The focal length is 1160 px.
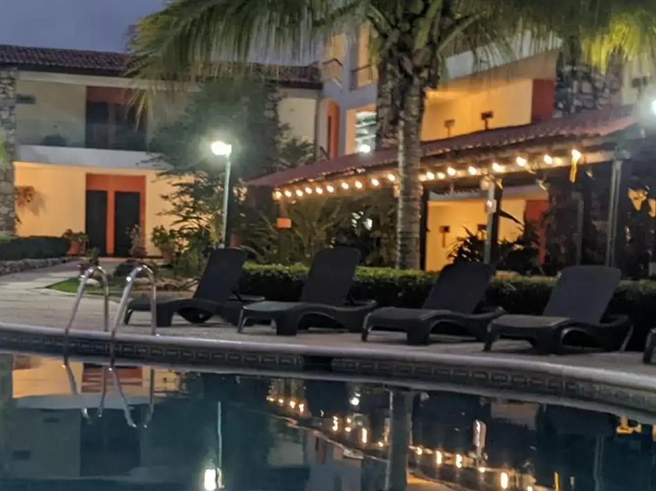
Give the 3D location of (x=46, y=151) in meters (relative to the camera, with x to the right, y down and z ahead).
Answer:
(-7.72, -2.61, 31.65)

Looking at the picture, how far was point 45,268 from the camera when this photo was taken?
29241 mm

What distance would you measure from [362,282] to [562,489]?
8560 millimetres

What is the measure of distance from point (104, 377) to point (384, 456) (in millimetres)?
4117

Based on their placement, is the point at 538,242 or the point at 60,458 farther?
the point at 538,242

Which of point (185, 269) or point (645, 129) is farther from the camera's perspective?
point (185, 269)

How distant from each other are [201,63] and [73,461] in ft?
25.6

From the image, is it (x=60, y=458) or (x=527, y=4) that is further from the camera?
(x=527, y=4)

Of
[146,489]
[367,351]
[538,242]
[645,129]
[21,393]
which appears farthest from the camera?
[538,242]

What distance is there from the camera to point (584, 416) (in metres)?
9.32

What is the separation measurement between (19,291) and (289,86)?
45.0 feet

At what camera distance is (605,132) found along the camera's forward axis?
14095mm

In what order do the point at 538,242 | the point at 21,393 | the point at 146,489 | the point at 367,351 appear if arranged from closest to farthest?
1. the point at 146,489
2. the point at 21,393
3. the point at 367,351
4. the point at 538,242

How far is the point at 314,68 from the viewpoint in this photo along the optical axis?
32888 mm

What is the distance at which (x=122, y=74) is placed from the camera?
2872cm

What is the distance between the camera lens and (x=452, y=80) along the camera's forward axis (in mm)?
27098

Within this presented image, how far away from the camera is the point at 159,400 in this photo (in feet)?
30.9

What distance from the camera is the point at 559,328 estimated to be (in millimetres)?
11697

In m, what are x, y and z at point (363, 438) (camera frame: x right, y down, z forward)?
(0.24, 1.33, 8.00)

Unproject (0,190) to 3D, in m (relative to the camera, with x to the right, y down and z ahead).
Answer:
(-8.61, -1.47, 30.13)

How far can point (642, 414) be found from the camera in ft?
30.9

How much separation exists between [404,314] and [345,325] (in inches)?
51.6

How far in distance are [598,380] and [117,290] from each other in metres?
12.6
